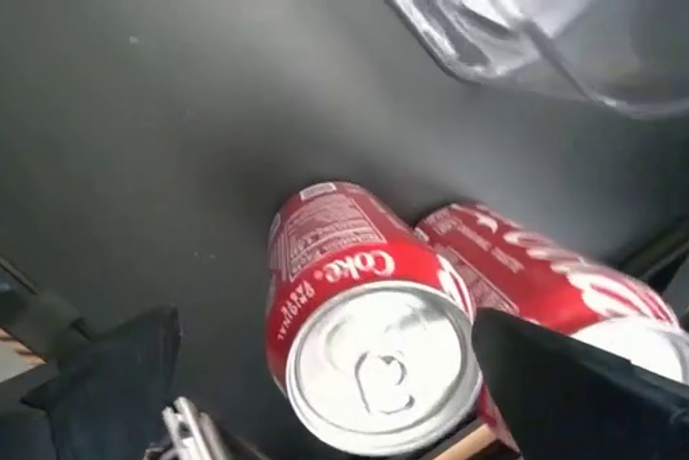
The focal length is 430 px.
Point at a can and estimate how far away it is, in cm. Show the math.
Location: (374, 369)
Endpoints: (267, 330), (471, 304)
Size in the image = √((471 - 267)² + (330 - 304)²) = 206 px
Physical size ≈ 5.9 cm
Depth = focal length × physical size / size in the image = 430 × 5.9 / 206 = 12.3 cm
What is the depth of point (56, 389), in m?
0.062
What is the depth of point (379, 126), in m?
0.216
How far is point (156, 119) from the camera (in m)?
0.214
